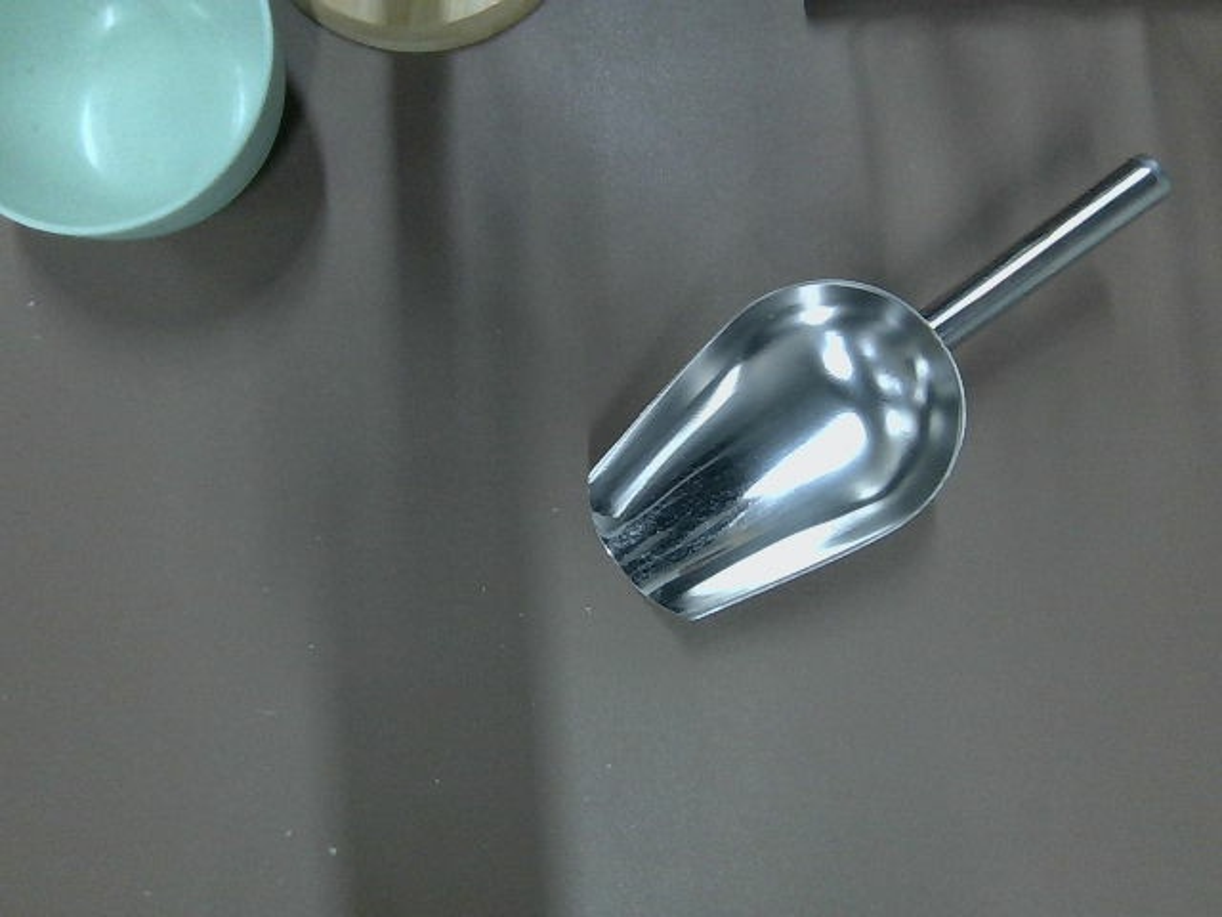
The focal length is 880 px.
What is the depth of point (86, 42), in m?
0.363
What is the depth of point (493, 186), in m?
0.367
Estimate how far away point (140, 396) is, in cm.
37.0
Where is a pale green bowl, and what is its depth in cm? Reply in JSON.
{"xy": [142, 106], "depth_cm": 36.8}
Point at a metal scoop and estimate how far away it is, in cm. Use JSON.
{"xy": [808, 430], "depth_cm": 33.6}
